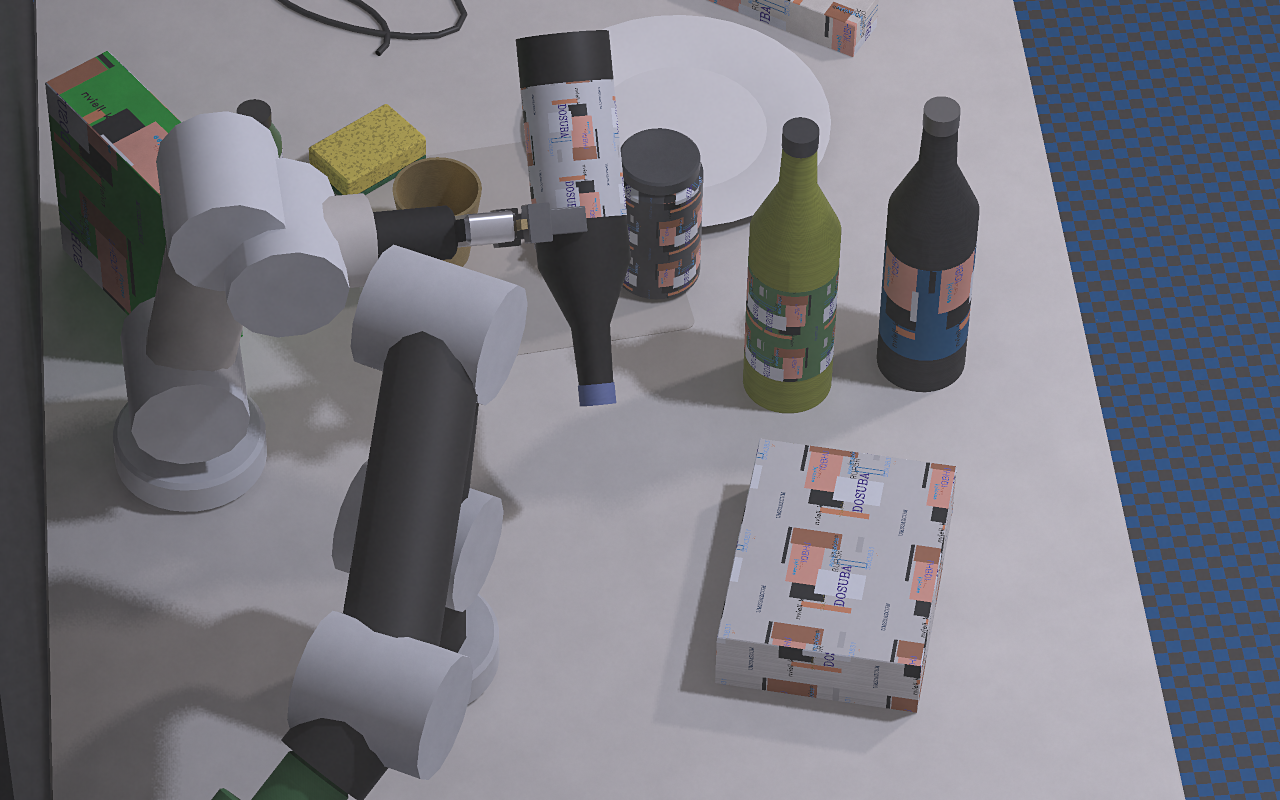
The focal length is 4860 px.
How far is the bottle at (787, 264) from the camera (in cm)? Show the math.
True size ≈ 7.4 cm
Endpoints: (748, 263), (838, 267)
Size in pixels = sqrt((838 - 748)^2 + (267 - 263)^2) = 90 px
Depth = focal length * true size / size in pixels = 4860 * 7.4 / 90 = 399.6 cm
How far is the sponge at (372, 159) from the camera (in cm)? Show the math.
True size ≈ 6.3 cm
Endpoints: (352, 123), (385, 182)
Size in pixels = sqrt((385 - 352)^2 + (182 - 123)^2) = 68 px
Depth = focal length * true size / size in pixels = 4860 * 6.3 / 68 = 450.3 cm
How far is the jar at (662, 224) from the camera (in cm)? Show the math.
True size ≈ 15.4 cm
Endpoints: (661, 128), (663, 298)
Size in pixels = sqrt((663 - 661)^2 + (298 - 128)^2) = 170 px
Depth = focal length * true size / size in pixels = 4860 * 15.4 / 170 = 440.3 cm
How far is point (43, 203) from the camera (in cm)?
427.3
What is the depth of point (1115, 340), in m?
5.193
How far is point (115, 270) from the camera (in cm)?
415.8
